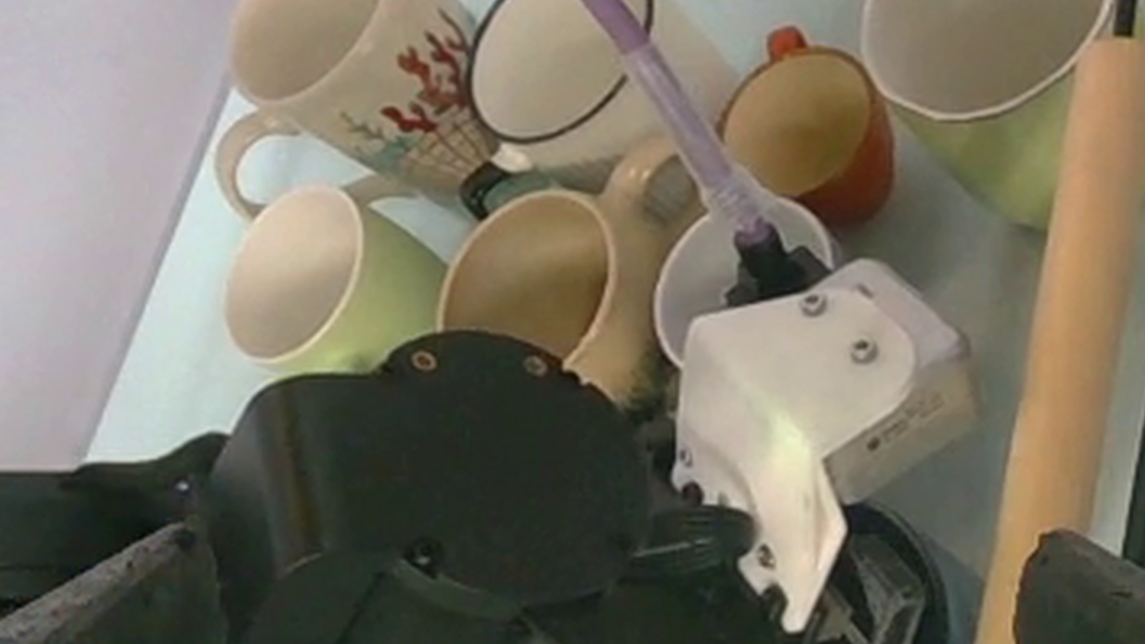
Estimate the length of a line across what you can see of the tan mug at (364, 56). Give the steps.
True size ≈ 9.9 cm
Opposite edges: (235, 67), (468, 49)
Size in pixels = √((468 − 235)² + (67 − 49)²) = 234 px
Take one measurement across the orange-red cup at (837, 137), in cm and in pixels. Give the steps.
True size ≈ 6.9 cm
Opposite edges: (745, 82), (894, 172)
Size in pixels = √((894 − 745)² + (172 − 82)²) = 174 px
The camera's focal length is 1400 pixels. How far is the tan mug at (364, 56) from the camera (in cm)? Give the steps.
Distance = focal length × true size / size in pixels = 1400 × 9.9 / 234 = 59.2 cm
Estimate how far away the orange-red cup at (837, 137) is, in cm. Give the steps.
Distance = focal length × true size / size in pixels = 1400 × 6.9 / 174 = 55.5 cm
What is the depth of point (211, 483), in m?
0.25
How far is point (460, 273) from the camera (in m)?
0.56
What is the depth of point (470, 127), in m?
0.61
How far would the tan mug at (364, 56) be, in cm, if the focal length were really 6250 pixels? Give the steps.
Distance = focal length × true size / size in pixels = 6250 × 9.9 / 234 = 264.4 cm
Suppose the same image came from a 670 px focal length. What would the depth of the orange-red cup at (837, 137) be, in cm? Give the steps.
Distance = focal length × true size / size in pixels = 670 × 6.9 / 174 = 26.6 cm
